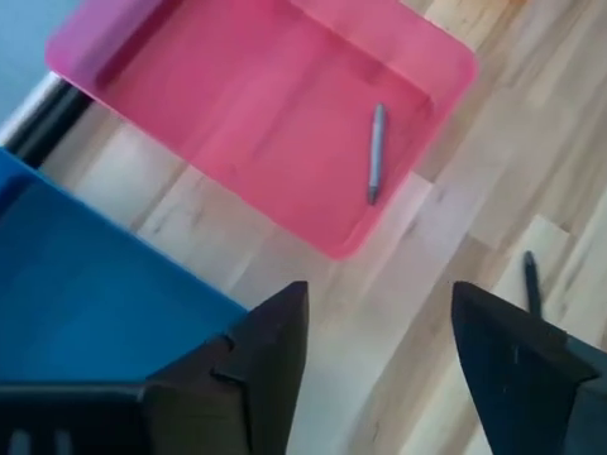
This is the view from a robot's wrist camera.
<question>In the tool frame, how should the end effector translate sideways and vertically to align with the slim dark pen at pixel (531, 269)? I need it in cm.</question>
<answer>To line the gripper up with the slim dark pen at pixel (531, 269) in its own frame, it should move 14.1 cm to the right and 9.2 cm down.</answer>
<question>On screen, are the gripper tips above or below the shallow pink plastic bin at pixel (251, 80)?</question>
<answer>The gripper tips appear below the shallow pink plastic bin at pixel (251, 80) in the image.</answer>
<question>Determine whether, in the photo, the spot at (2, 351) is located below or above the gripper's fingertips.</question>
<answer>The spot at (2, 351) appears below the gripper's fingertips in the photo.</answer>
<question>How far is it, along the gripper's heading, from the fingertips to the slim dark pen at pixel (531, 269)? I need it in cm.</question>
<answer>About 21.6 cm, forward only.</answer>
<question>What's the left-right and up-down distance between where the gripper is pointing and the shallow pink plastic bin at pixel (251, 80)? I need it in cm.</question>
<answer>9.7 cm to the left and 5.8 cm up, then it's aligned.</answer>
